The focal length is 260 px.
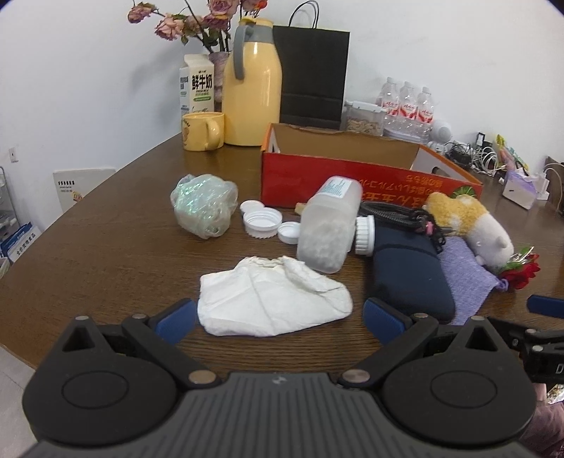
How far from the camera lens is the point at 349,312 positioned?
0.190m

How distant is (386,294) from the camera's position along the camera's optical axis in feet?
0.582

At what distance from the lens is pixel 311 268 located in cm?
23.5

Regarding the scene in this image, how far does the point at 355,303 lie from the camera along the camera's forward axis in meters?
0.205

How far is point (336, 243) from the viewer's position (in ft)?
0.708

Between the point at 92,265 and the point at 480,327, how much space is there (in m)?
0.297

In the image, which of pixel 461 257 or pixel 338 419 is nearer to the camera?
pixel 338 419

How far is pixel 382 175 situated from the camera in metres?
0.299

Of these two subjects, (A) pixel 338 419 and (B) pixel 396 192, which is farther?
(B) pixel 396 192

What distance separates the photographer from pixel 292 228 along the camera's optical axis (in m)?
0.275

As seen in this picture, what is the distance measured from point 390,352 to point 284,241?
20.3 centimetres

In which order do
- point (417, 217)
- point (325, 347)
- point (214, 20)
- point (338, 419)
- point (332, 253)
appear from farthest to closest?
point (214, 20) → point (417, 217) → point (332, 253) → point (325, 347) → point (338, 419)

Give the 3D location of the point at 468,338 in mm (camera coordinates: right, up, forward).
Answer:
(65, -35, 69)

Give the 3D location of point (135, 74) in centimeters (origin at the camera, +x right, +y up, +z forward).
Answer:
(-50.1, 56.0, 68.5)

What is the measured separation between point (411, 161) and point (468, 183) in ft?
0.756

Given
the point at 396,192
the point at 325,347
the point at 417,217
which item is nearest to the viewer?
the point at 325,347

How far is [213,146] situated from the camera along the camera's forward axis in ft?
1.668

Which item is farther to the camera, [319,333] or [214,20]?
[214,20]

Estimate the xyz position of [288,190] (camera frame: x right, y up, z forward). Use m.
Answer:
(0.010, 0.055, 0.315)

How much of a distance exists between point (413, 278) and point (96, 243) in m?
0.315

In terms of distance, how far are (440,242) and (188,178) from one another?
269mm

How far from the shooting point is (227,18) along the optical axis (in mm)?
457

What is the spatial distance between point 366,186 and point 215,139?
1.074ft
